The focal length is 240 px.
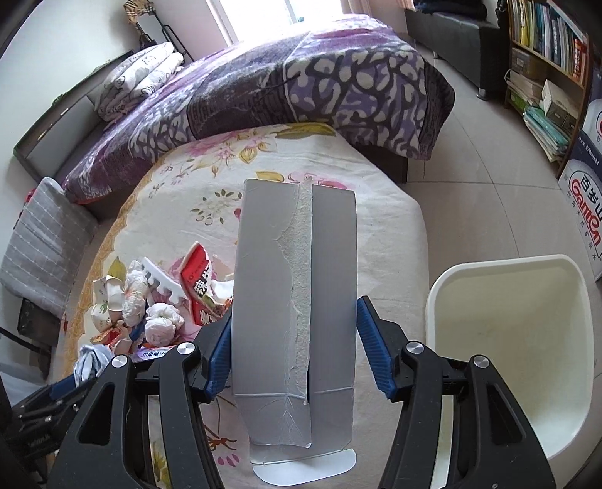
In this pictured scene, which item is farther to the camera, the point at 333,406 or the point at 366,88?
the point at 366,88

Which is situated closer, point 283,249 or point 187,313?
point 283,249

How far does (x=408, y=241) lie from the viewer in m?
0.22

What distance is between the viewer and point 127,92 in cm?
104.6

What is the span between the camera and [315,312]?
0.10m

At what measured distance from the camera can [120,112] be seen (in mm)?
1184

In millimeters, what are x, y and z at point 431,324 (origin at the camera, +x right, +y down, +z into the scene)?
(109, 67, 169)

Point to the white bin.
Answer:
(510, 339)

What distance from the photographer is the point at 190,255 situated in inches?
8.32

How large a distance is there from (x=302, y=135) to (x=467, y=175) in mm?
507

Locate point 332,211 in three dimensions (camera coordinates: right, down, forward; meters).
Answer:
(0.015, -0.016, 0.115)

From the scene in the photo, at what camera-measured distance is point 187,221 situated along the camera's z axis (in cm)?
33.2

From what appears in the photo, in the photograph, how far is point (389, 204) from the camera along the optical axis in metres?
0.25

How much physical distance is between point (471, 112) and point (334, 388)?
1100mm

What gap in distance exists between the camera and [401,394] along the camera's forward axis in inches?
2.44

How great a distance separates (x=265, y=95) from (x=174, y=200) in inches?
10.89

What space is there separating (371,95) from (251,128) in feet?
0.81

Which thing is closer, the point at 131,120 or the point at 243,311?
the point at 243,311

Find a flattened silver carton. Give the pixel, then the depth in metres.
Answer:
(263, 300), 0.099 metres
